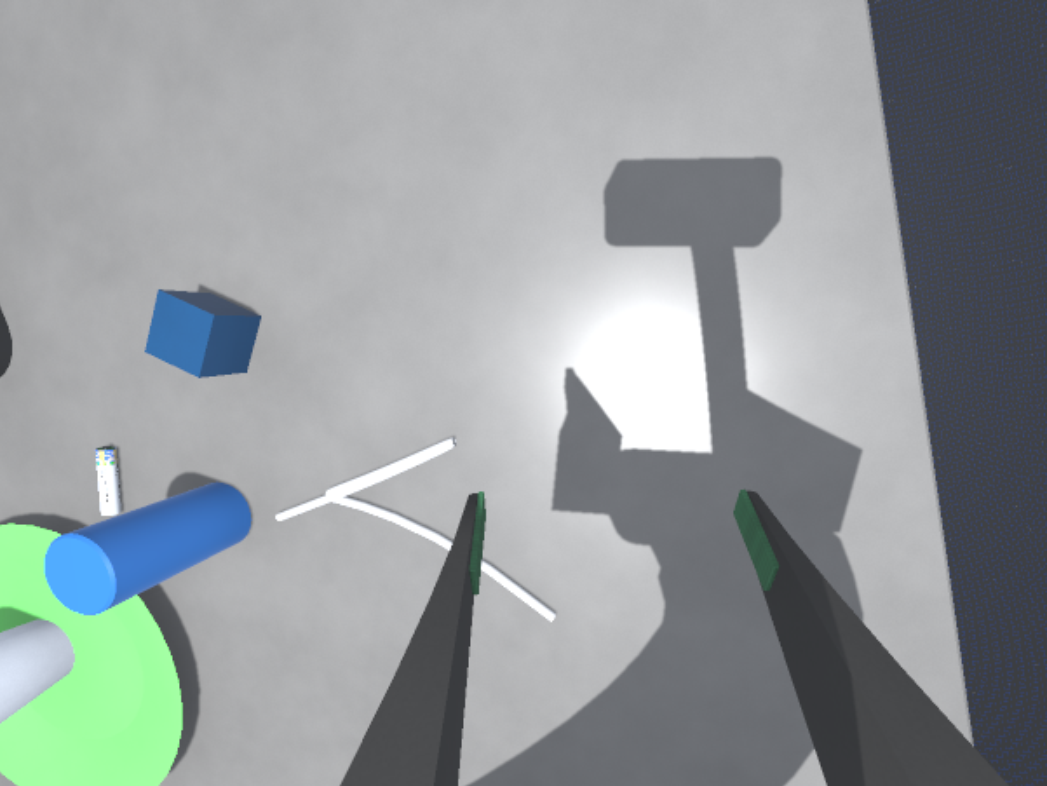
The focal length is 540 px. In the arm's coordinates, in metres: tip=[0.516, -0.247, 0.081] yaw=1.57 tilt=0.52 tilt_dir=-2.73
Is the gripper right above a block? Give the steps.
Block: at (202, 333)
Spot straight below the gripper: (637, 411)
Offset right in the picture ≈ -0.225 m
Offset up in the picture ≈ 0.042 m
Picture right, in the arm's axes = (cos(yaw), sin(yaw)) = (cos(1.57), sin(1.57)) = (0.001, 1.000)
Picture up, in the arm's axes = (-sin(yaw), cos(yaw)) = (-1.000, 0.001)
Move = offset right × picture right + offset up × picture up = -0.225 × (0.001, 1.000) + 0.042 × (-1.000, 0.001) = (-0.042, -0.225) m
Target = tip + move = (0.516, -0.247) + (-0.042, -0.225) = (0.474, -0.472) m
Length of the move = √((-0.042)² + (-0.225)²) = 0.229 m
Lined up (within 0.02 m)? 0.229 ≥ 0.02, so no
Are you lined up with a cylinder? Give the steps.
Cylinder: at (143, 548)
Spot straight below the gripper: (637, 411)
Offset right in the picture ≈ -0.238 m
Offset up in the picture ≈ -0.063 m
Picture right, in the arm's axes = (cos(yaw), sin(yaw)) = (cos(1.57), sin(1.57)) = (0.001, 1.000)
Picture up, in the arm's axes = (-sin(yaw), cos(yaw)) = (-1.000, 0.001)
Move = offset right × picture right + offset up × picture up = -0.238 × (0.001, 1.000) + (-0.063) × (-1.000, 0.001) = (0.063, -0.238) m
Target = tip + move = (0.516, -0.247) + (0.063, -0.238) = (0.579, -0.485) m
Length of the move = √(0.063² + (-0.238)²) = 0.246 m
Lined up (within 0.02 m)? 0.246 ≥ 0.02, so no
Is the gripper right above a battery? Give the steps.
Battery: at (108, 480)
Spot straight below the gripper: (637, 411)
Offset right in the picture ≈ -0.334 m
Offset up in the picture ≈ -0.051 m
Picture right, in the arm's axes = (cos(yaw), sin(yaw)) = (cos(1.57), sin(1.57)) = (0.001, 1.000)
Picture up, in the arm's axes = (-sin(yaw), cos(yaw)) = (-1.000, 0.001)
Move = offset right × picture right + offset up × picture up = -0.334 × (0.001, 1.000) + (-0.051) × (-1.000, 0.001) = (0.051, -0.334) m
Target = tip + move = (0.516, -0.247) + (0.051, -0.334) = (0.567, -0.581) m
Length of the move = √(0.051² + (-0.334)²) = 0.338 m
Lined up (within 0.02 m)? 0.338 ≥ 0.02, so no
